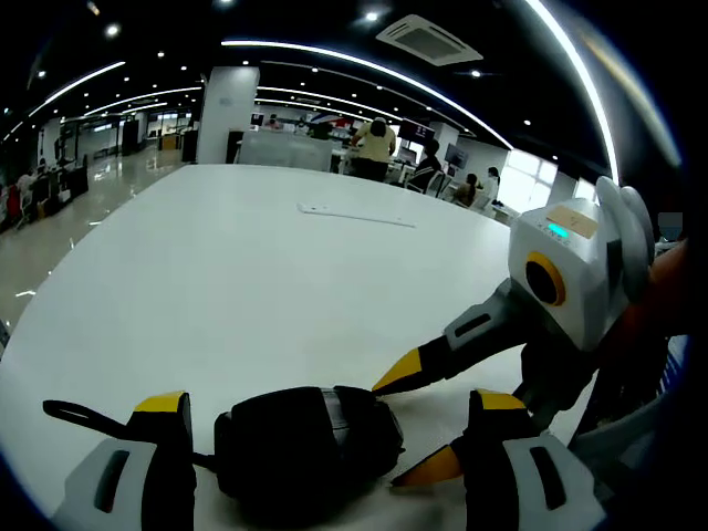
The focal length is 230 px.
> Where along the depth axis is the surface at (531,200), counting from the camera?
Approx. 428.8 cm
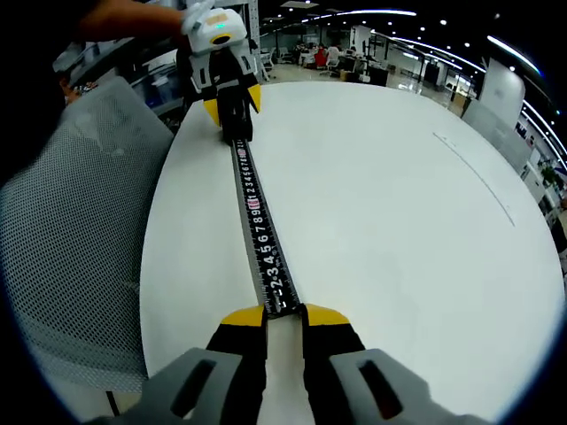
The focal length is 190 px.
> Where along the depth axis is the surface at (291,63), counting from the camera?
Approx. 447.8 cm
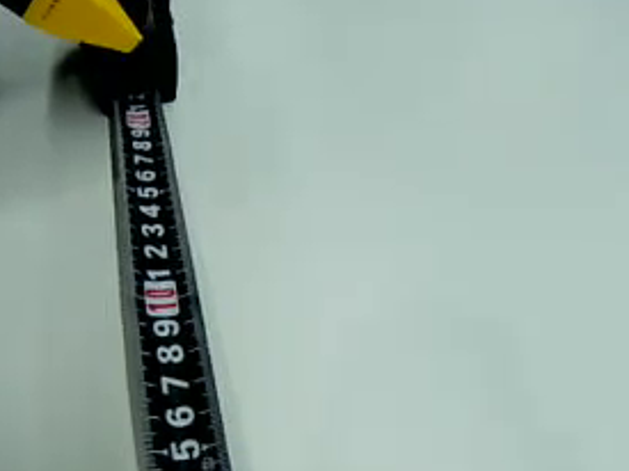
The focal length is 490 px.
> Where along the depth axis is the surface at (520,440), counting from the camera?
Approx. 14.4 cm
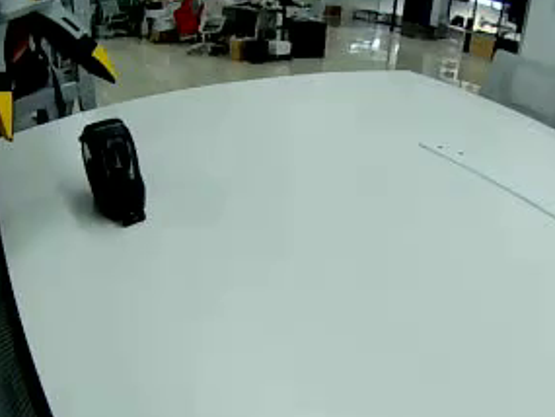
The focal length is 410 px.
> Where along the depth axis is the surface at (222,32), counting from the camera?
Approx. 474.6 cm
